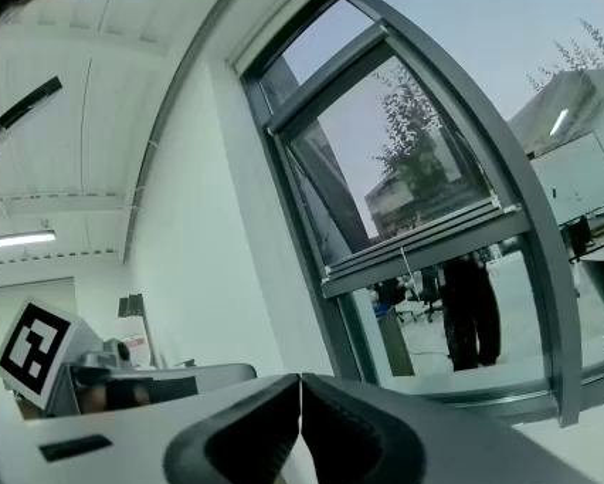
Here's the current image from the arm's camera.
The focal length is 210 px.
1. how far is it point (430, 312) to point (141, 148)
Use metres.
2.455 metres.
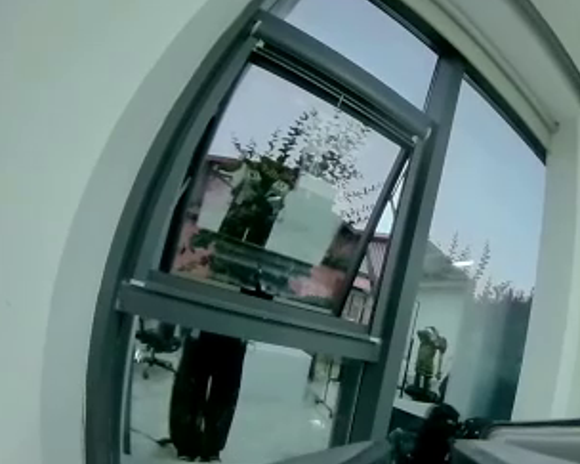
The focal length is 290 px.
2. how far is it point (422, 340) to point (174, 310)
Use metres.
0.840 metres.
